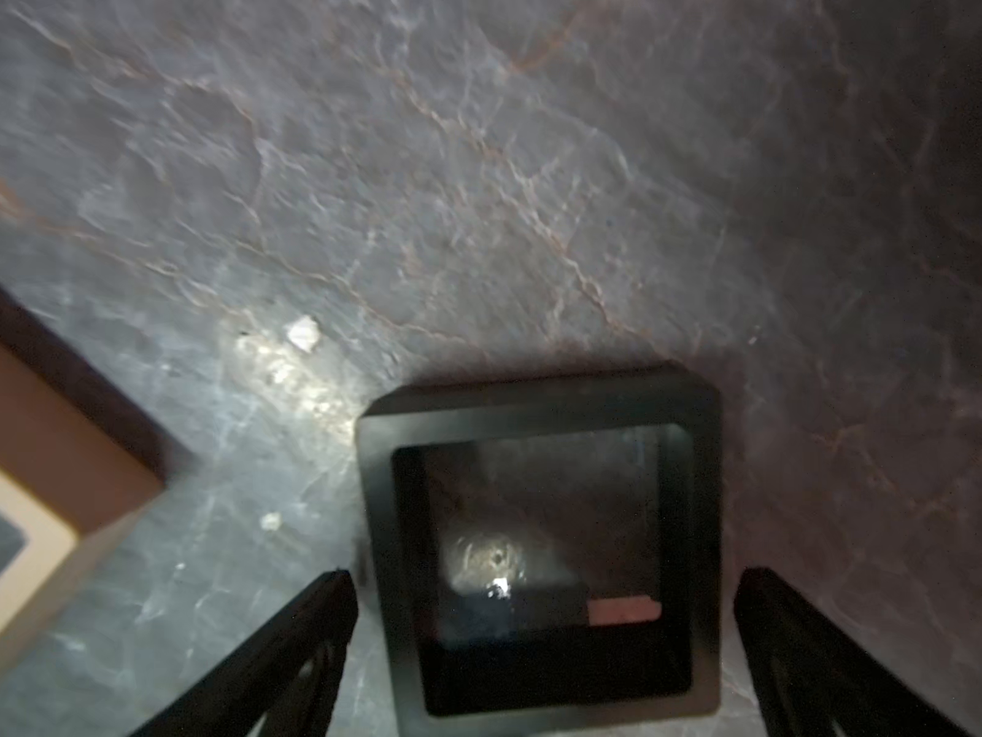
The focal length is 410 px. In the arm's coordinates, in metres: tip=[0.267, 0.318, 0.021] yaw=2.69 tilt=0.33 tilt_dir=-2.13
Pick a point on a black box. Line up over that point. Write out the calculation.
Black box: at (545, 542)
Where the gripper would land: (540, 570)
Offset right in the picture ≈ 0.001 m
Offset up in the picture ≈ 0.007 m
Picture right, in the arm's axes = (cos(yaw), sin(yaw)) = (cos(2.69), sin(2.69)) = (-0.900, 0.436)
Picture up, in the arm's axes = (-sin(yaw), cos(yaw)) = (-0.436, -0.900)
Move = offset right × picture right + offset up × picture up = 0.001 × (-0.900, 0.436) + 0.007 × (-0.436, -0.900) = (-0.004, -0.006) m
Goal = tip + move = (0.267, 0.318) + (-0.004, -0.006) = (0.263, 0.312) m
Length of the move = √((-0.004)² + (-0.006)²) = 0.007 m
Lined up already (within 0.02 m)? 0.007 < 0.02, so yes
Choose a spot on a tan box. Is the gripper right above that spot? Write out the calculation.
Tan box: at (53, 445)
Where the gripper would land: (540, 570)
Offset right in the picture ≈ -0.102 m
Offset up in the picture ≈ 0.035 m
Picture right, in the arm's axes = (cos(yaw), sin(yaw)) = (cos(2.69), sin(2.69)) = (-0.900, 0.436)
Picture up, in the arm's axes = (-sin(yaw), cos(yaw)) = (-0.436, -0.900)
Move = offset right × picture right + offset up × picture up = -0.102 × (-0.900, 0.436) + 0.035 × (-0.436, -0.900) = (0.077, -0.076) m
Goal = tip + move = (0.267, 0.318) + (0.077, -0.076) = (0.344, 0.242) m
Length of the move = √(0.077² + (-0.076)²) = 0.108 m
Lined up (within 0.02 m)? 0.108 ≥ 0.02, so no
